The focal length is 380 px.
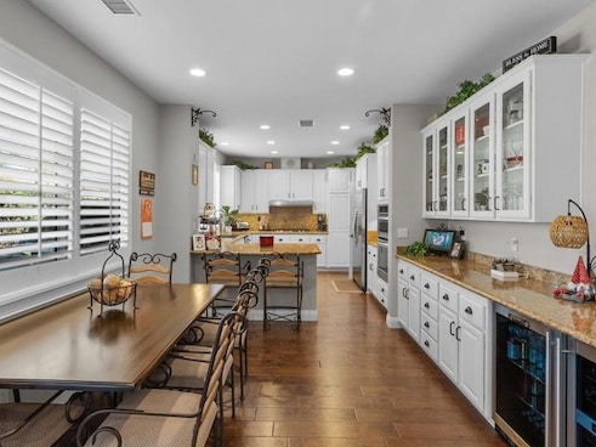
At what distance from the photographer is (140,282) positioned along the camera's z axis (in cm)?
345

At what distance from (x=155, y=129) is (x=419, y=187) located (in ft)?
10.7

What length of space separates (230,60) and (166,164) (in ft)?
6.04

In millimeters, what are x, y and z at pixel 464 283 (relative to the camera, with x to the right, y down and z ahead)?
(1200, 431, 2756)

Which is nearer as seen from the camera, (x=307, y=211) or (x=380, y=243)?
(x=380, y=243)

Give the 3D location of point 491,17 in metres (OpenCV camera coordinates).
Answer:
(1.28, -1.37, 2.48)

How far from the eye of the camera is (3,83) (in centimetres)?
205

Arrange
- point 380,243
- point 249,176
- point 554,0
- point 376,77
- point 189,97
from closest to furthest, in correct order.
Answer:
point 554,0 → point 376,77 → point 189,97 → point 380,243 → point 249,176

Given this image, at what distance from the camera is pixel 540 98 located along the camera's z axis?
2.45m

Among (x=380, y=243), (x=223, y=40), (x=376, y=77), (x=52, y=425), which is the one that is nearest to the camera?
(x=52, y=425)

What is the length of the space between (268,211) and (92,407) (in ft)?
24.0

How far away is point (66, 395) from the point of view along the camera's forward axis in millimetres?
2756

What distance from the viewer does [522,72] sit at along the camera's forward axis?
8.41 ft

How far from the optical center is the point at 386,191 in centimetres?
512

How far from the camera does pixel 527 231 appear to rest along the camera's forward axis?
301 cm

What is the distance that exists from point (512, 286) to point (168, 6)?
9.76 ft

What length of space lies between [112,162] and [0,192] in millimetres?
1333

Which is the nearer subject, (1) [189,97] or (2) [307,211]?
(1) [189,97]

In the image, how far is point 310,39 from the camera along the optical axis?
9.04 feet

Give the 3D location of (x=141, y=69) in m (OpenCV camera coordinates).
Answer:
(-1.44, -1.41, 3.36)

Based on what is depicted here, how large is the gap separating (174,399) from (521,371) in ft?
6.44

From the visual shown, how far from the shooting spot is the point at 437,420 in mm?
2629

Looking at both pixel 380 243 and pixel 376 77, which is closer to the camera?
pixel 376 77
